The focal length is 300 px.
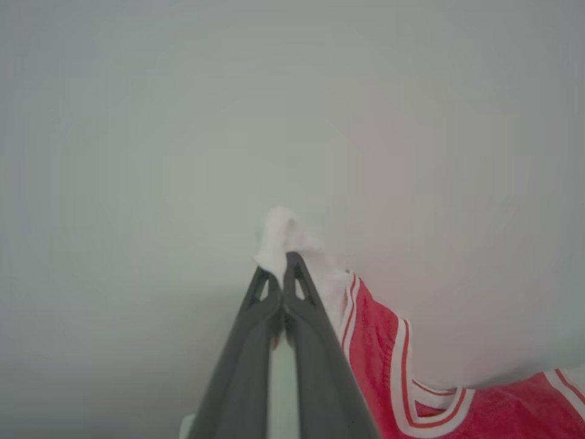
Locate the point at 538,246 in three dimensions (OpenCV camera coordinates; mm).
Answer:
(214, 24, 258)

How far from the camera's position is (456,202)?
244 mm

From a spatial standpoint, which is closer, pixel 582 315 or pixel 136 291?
pixel 136 291

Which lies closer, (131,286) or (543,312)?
(131,286)

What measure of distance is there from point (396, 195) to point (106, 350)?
248 mm

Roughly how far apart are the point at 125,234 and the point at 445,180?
244 mm

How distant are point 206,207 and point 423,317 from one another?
0.657 feet

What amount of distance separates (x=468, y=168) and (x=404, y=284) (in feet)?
0.350

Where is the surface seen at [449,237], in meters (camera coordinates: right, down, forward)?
(0.128, 0.015, 0.247)

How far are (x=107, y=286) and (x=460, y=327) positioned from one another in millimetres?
286

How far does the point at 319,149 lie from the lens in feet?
0.717

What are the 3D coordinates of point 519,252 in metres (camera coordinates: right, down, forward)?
(0.195, 0.029, 0.257)

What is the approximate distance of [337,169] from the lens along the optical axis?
224mm

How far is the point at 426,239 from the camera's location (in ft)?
0.801

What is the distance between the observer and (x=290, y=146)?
8.46 inches

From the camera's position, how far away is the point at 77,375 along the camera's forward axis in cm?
21.9

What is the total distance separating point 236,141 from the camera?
209 mm

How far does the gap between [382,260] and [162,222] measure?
0.560 ft

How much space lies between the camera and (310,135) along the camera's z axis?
0.706 feet

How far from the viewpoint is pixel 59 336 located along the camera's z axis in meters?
0.211

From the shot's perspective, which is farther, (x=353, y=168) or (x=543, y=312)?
(x=543, y=312)
